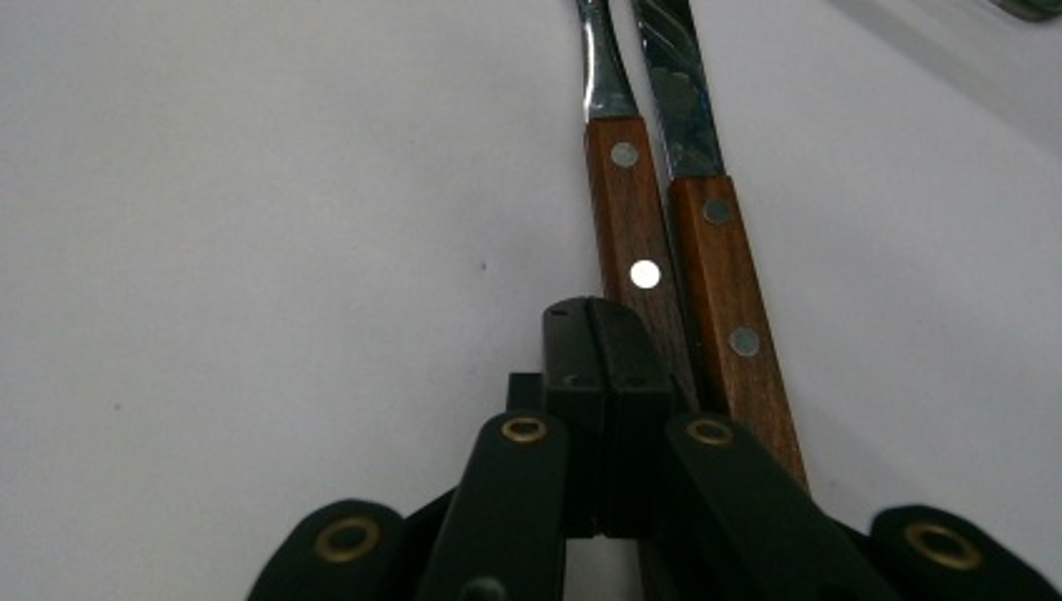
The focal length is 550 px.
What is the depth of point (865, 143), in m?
0.12
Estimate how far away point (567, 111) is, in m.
0.13
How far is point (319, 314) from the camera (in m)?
0.11
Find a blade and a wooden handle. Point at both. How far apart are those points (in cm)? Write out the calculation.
Blade: pixel (657, 23), depth ~ 12.9 cm
Wooden handle: pixel (735, 344), depth ~ 9.4 cm
Difference across the image ~ 7.4 cm
Depth difference = 12.9 - 9.4 = 3.5 cm
Distance = sqrt(difference across the image**2 + depth difference**2) = sqrt(7.4**2 + 3.5**2) = 8.2 cm
